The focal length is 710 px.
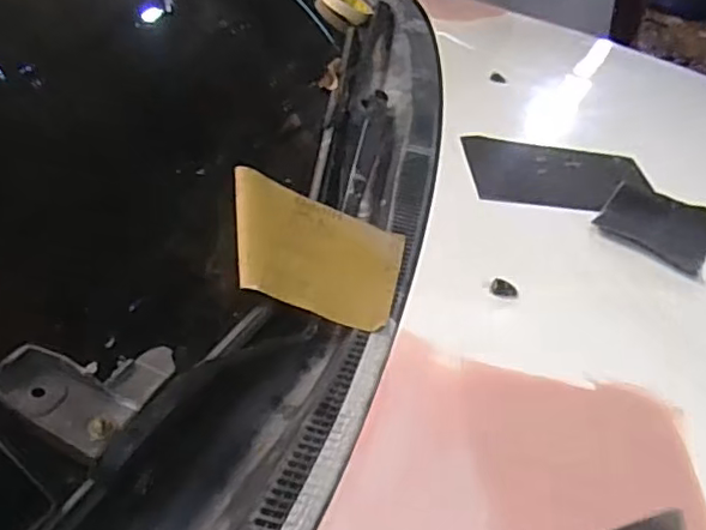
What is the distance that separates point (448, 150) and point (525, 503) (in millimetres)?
483

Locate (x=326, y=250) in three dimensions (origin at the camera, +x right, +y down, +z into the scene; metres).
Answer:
(-0.025, -0.014, 0.673)

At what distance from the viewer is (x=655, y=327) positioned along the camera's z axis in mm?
655

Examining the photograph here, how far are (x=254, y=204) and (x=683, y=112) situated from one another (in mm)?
863

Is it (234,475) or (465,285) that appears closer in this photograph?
(234,475)

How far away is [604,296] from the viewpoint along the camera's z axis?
67.9 centimetres

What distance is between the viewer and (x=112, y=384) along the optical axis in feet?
1.611

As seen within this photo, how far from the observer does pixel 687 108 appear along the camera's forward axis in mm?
1218

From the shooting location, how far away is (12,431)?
0.458 meters

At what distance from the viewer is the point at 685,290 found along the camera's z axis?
27.77 inches

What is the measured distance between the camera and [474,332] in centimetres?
61.6

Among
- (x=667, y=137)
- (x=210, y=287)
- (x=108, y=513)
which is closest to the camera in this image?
(x=108, y=513)

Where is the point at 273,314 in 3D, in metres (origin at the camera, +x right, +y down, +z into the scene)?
(-0.070, 0.044, 0.626)

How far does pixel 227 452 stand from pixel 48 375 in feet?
0.449

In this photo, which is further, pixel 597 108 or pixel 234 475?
pixel 597 108

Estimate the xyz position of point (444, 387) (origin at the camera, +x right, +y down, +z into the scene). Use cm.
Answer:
(7.2, 9.7, 56.1)

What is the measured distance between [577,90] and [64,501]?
1.120 metres

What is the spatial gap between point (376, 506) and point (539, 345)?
0.220 meters

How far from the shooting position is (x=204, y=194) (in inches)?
27.52

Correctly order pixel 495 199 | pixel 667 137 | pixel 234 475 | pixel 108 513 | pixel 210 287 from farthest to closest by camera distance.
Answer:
pixel 667 137 > pixel 495 199 > pixel 210 287 > pixel 234 475 > pixel 108 513

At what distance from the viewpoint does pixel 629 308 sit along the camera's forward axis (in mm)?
669

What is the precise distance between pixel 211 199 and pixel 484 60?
2.284ft

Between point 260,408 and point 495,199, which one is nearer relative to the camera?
point 260,408
